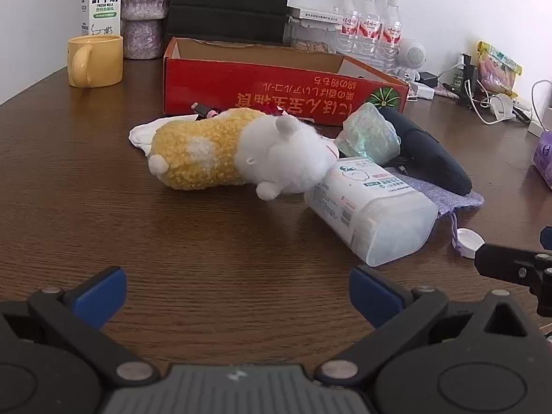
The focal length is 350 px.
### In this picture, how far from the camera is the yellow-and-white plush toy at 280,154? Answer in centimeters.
21.5 cm

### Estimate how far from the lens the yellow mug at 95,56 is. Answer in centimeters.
49.0 cm

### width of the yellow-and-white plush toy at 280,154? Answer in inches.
2.3 in

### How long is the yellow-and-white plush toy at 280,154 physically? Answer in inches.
5.2 in

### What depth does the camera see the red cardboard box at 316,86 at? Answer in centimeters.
41.6 cm

